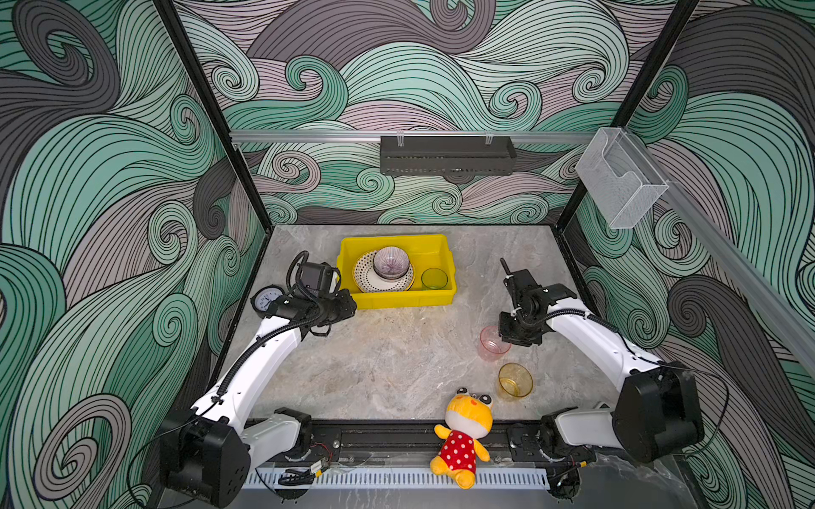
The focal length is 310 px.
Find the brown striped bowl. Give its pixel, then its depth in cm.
(389, 262), 102.5 cm
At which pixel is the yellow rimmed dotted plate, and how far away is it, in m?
(365, 278), 1.027 m
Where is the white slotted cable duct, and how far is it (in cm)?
(520, 478), 71.0 cm
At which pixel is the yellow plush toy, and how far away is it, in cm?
(469, 418), 71.8 cm
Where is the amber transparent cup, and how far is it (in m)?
(515, 383), 0.835 m
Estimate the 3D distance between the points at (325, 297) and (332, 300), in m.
0.02
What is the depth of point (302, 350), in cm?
91.0
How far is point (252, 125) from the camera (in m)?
0.96
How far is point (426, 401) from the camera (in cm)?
81.8
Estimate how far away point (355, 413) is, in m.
0.80
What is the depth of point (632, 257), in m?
0.91
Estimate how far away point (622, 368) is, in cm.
44.9
